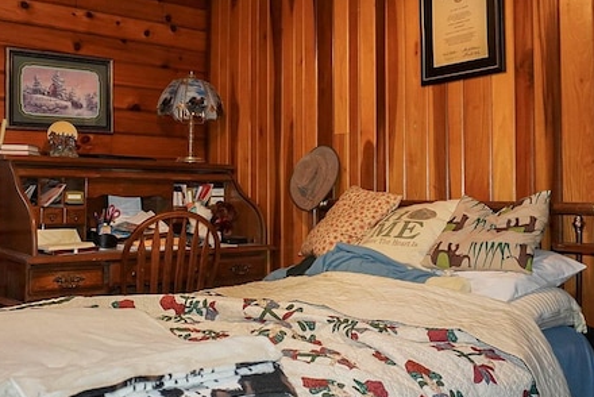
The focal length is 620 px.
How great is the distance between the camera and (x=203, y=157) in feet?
13.1

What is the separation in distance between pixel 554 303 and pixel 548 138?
0.67m

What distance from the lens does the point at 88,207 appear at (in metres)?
3.21

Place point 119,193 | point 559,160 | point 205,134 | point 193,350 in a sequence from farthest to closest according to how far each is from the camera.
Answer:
1. point 205,134
2. point 119,193
3. point 559,160
4. point 193,350

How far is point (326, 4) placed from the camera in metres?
3.18

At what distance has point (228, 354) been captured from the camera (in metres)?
1.05

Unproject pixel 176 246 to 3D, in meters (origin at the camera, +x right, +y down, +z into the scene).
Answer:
(-0.61, 0.24, 3.10)

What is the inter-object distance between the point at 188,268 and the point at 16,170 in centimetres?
92

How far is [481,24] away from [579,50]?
0.42 metres

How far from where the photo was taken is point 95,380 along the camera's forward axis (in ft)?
2.91

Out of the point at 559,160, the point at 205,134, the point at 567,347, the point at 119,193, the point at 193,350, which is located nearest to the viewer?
the point at 193,350

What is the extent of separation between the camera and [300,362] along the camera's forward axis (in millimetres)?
1298

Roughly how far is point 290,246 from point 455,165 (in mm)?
1091

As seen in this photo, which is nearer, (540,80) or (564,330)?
(564,330)

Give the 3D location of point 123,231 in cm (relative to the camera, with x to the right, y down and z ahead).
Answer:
(-87, 17, 306)

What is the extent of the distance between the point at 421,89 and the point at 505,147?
0.48 m

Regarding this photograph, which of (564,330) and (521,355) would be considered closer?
(521,355)

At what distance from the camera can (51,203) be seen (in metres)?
2.91

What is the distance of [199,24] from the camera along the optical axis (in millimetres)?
3943

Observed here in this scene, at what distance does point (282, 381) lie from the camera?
1092 millimetres

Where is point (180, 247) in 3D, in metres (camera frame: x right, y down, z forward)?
(-0.51, 0.21, 2.67)

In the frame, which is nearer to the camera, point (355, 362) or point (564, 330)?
point (355, 362)

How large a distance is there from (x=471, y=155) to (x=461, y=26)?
1.76 feet
